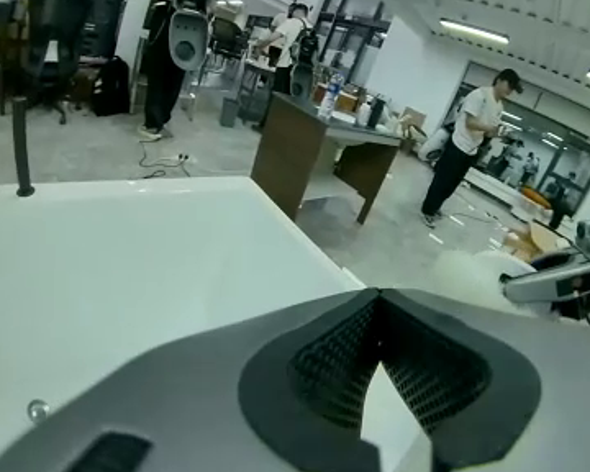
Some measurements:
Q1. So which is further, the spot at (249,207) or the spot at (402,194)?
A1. The spot at (402,194) lies farther out.

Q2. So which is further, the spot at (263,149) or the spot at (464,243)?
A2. The spot at (464,243) lies farther out.

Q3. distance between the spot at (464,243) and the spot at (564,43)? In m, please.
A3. That's roughly 3.00 m.

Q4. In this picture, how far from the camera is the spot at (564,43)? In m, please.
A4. I'd say 1.20 m.

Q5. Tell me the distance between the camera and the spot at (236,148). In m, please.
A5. Its depth is about 2.35 m.

